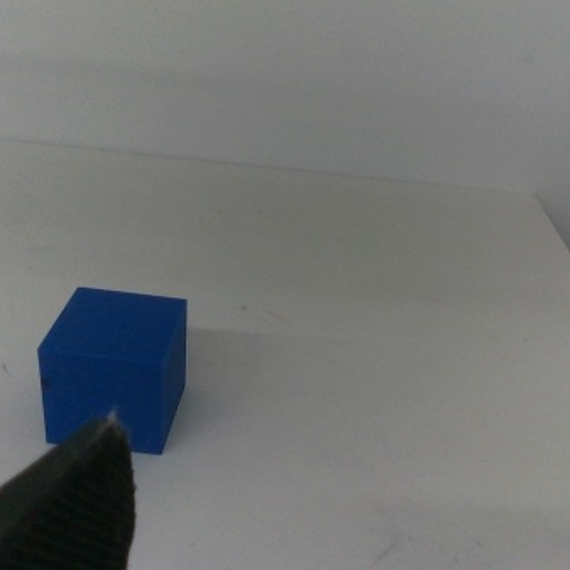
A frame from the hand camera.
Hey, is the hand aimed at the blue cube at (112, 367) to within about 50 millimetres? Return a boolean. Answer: false
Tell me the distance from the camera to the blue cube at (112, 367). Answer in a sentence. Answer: From the lens, the blue cube at (112, 367) is about 317 millimetres away.
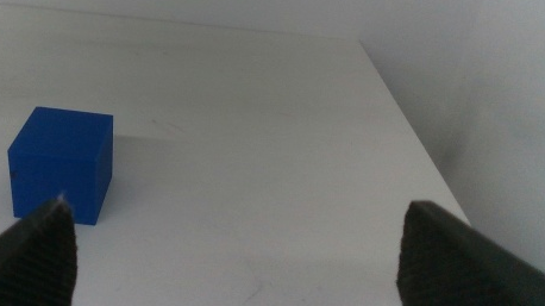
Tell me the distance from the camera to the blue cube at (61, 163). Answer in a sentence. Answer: From the lens, the blue cube at (61, 163) is about 314 millimetres away.
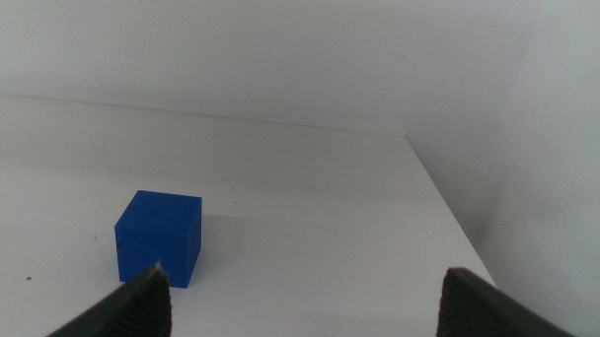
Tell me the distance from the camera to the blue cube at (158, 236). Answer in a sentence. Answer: From the lens, the blue cube at (158, 236) is about 314 millimetres away.
